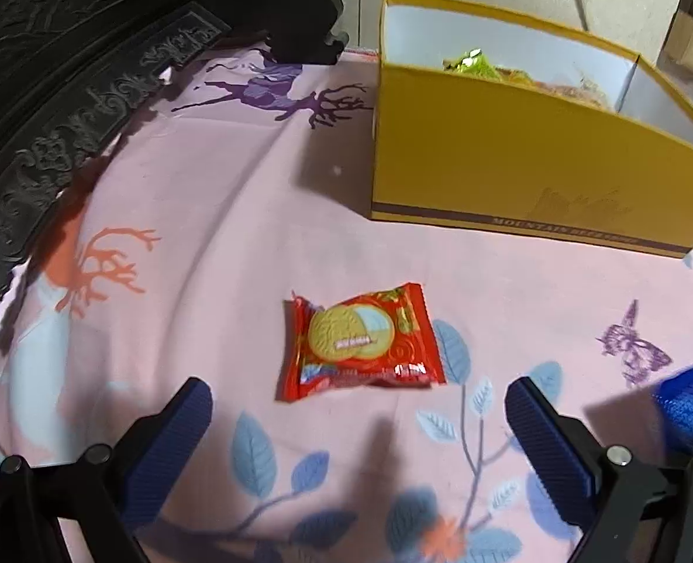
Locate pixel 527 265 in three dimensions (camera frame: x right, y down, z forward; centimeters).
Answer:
(13.1, -1.1, 23.9)

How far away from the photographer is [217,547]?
0.144 metres

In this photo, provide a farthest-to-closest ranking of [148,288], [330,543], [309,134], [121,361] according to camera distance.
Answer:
[309,134], [148,288], [121,361], [330,543]

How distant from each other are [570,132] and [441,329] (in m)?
0.145

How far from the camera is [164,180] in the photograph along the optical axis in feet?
0.952

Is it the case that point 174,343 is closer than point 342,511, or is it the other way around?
point 342,511

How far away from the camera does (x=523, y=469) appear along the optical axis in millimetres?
164

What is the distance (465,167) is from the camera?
8.17 inches

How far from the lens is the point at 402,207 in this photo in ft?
0.808

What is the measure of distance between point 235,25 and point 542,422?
52.5cm

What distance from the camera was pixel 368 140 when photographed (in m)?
0.316

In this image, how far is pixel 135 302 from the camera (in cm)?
21.4

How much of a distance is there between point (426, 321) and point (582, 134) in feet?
0.489

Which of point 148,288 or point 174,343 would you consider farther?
point 148,288

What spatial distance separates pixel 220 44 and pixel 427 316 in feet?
1.558

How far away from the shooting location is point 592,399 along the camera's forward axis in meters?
0.183

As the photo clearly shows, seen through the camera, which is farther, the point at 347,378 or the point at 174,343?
the point at 174,343

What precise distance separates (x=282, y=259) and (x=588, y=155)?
0.215m

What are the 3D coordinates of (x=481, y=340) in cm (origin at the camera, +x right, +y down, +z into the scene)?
(8.3, 3.7, 20.9)

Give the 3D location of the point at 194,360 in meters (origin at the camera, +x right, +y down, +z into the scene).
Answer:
(-0.092, 0.048, 0.200)

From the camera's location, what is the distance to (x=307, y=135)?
321 millimetres

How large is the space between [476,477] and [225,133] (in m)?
0.359

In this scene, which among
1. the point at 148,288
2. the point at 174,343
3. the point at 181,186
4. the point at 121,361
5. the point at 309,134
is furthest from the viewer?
the point at 309,134
